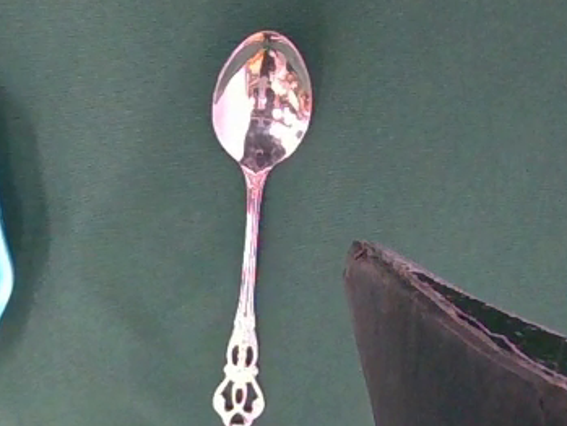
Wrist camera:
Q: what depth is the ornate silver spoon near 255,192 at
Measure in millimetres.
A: It's about 264 millimetres away.
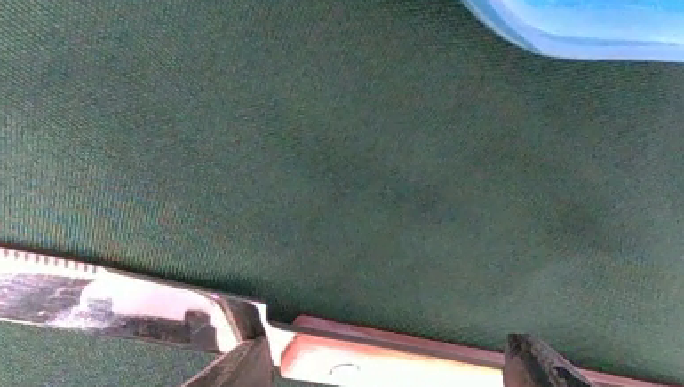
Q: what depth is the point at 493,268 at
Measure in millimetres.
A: It's about 151 millimetres away.
